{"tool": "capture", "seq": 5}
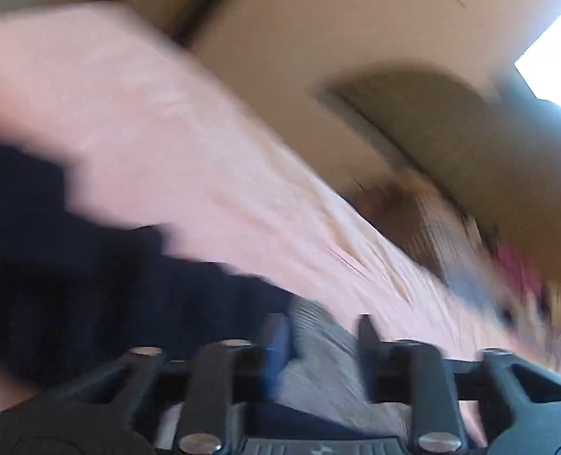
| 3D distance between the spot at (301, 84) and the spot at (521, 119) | 74.9 centimeters |
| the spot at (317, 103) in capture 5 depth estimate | 124.4 centimeters |
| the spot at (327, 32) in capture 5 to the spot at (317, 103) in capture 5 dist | 23.1 centimeters |
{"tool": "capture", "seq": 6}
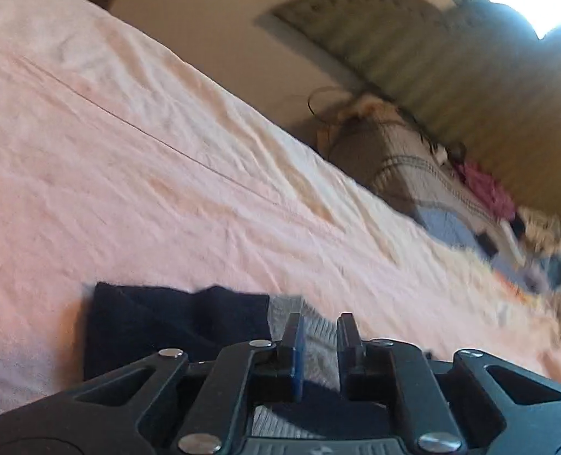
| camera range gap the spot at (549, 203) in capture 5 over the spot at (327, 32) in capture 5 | 17.0 centimeters |
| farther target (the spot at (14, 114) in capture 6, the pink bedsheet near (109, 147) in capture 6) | the pink bedsheet near (109, 147) in capture 6 |
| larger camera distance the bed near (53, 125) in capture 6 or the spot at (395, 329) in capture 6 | the spot at (395, 329) in capture 6 |
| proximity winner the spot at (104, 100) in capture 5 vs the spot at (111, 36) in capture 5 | the spot at (104, 100) in capture 5 |
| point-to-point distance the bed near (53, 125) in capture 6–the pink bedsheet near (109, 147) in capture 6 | 4.4 centimeters |
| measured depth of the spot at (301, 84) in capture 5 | 121.7 centimeters |
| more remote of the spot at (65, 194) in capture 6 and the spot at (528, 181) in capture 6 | the spot at (528, 181) in capture 6 |
